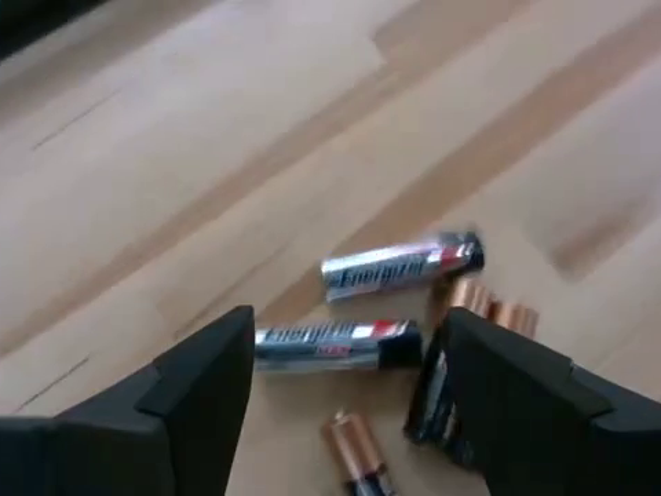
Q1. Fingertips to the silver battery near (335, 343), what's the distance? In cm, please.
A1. 1.9 centimetres

